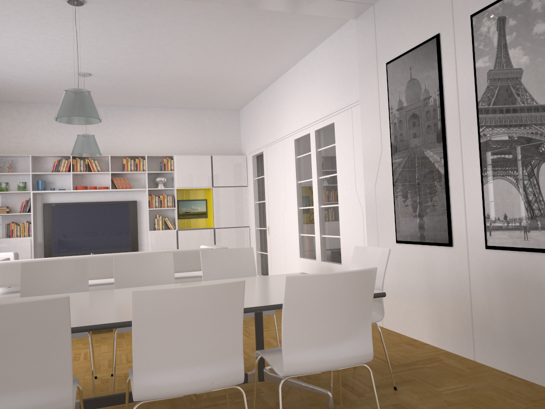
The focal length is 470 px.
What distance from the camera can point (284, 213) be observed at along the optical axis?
7862mm

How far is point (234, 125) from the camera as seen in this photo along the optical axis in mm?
10141

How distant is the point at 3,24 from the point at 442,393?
18.8ft

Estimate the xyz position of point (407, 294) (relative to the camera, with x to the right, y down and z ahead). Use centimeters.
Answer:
(128, 94, 446)

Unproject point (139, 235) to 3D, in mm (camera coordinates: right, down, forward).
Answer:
(-2614, 794, 9253)

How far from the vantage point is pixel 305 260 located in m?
7.10

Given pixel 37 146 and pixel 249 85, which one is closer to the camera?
pixel 249 85

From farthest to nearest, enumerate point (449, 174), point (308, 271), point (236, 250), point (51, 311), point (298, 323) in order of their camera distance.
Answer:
point (308, 271) → point (236, 250) → point (449, 174) → point (298, 323) → point (51, 311)

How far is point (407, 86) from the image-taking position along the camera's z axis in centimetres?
435

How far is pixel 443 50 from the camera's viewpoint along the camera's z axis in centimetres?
391

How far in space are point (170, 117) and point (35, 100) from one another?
2483 mm

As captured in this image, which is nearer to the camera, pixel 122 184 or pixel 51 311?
pixel 51 311

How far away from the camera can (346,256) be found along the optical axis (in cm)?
590

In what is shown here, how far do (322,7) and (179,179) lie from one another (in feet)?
17.2

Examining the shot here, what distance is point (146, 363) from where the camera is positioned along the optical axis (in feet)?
6.40

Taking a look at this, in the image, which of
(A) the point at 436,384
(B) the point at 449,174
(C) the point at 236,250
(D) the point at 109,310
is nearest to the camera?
(D) the point at 109,310

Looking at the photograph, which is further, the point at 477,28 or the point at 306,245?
the point at 306,245

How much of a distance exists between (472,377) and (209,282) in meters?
1.98

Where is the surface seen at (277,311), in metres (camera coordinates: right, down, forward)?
(0.06, 1.46, 5.89)

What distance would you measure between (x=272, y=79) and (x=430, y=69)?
168 inches

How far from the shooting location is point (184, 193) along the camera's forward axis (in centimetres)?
960

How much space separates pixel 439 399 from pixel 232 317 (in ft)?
5.58

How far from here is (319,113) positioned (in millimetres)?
6524
